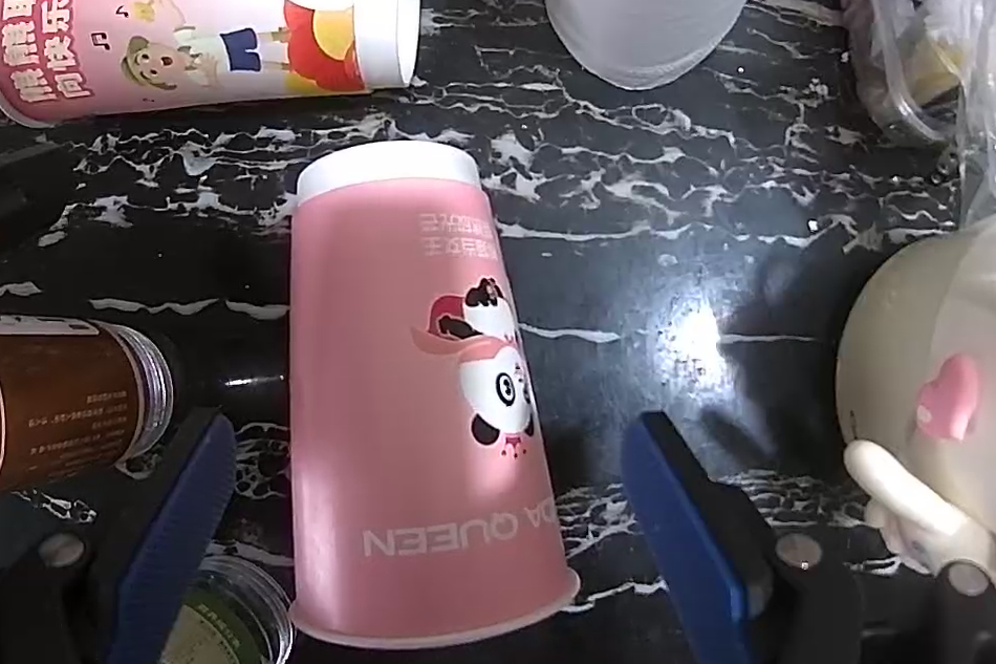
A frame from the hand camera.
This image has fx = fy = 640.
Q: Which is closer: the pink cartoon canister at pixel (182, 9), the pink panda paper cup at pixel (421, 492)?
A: The pink panda paper cup
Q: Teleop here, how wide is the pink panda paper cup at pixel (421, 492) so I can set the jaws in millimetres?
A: 69 mm
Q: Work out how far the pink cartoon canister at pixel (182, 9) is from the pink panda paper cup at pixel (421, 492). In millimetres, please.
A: 169 mm
